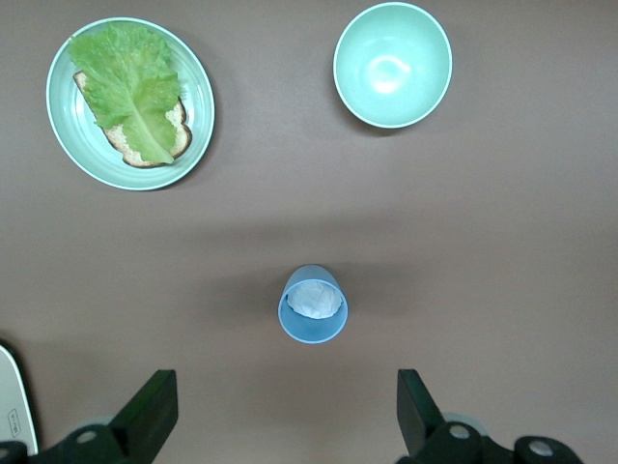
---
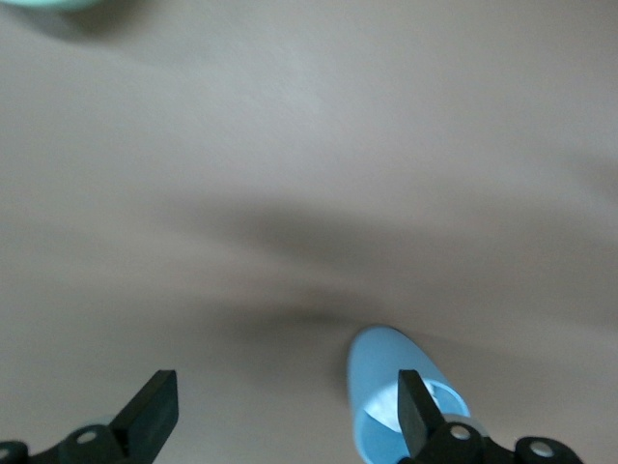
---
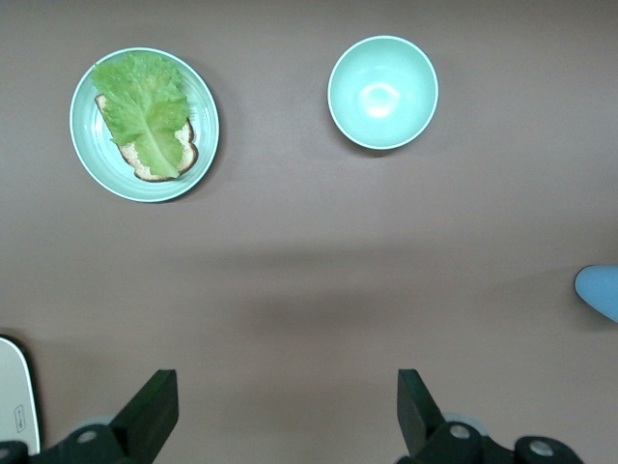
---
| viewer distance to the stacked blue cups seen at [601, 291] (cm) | 48.2 |
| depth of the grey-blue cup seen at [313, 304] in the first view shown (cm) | 48.3 |
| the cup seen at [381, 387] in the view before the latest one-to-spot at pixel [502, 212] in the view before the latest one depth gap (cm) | 8.0 |
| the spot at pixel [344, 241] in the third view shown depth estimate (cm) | 53.9 |
